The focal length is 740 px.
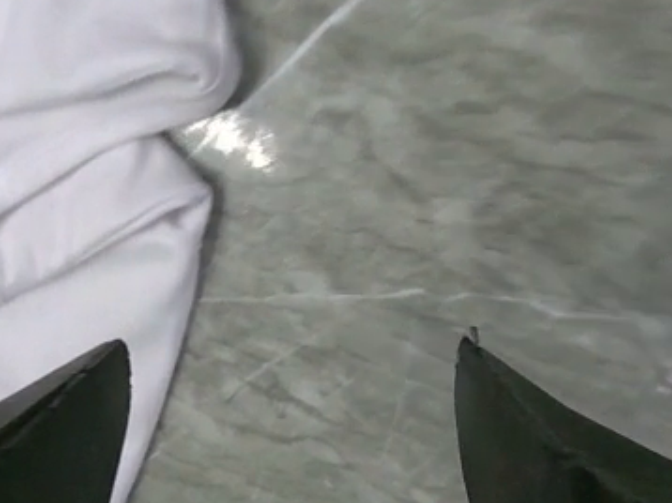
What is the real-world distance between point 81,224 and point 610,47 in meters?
0.184

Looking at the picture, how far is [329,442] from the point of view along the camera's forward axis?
0.893 ft

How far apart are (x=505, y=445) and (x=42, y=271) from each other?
21.8 centimetres

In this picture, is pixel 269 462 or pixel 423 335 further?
pixel 269 462

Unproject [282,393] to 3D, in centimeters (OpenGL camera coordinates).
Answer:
(-2.0, -5.2, -27.1)

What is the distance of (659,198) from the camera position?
219 mm

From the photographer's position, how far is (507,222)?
0.759 feet

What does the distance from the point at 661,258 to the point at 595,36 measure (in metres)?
0.069

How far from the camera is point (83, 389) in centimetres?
11.8

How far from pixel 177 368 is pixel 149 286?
0.113ft

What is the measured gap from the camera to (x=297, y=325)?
260mm

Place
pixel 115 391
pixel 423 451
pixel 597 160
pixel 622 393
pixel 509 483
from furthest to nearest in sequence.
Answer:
pixel 423 451 > pixel 622 393 > pixel 597 160 > pixel 115 391 > pixel 509 483

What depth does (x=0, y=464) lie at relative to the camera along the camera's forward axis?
8.7 cm

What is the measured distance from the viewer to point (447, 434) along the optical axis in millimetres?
259

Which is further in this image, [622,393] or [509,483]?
[622,393]

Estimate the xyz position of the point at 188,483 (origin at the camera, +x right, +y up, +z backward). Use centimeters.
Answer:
(-6.0, -9.4, -29.4)

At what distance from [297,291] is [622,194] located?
10.9 centimetres

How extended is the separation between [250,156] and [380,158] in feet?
0.142

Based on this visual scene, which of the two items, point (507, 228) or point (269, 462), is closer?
point (507, 228)

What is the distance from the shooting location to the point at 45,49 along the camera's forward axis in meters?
0.245

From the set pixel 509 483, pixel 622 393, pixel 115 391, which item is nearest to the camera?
pixel 509 483

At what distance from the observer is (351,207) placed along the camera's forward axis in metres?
0.242

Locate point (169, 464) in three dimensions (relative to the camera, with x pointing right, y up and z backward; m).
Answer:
(-0.067, -0.086, -0.294)
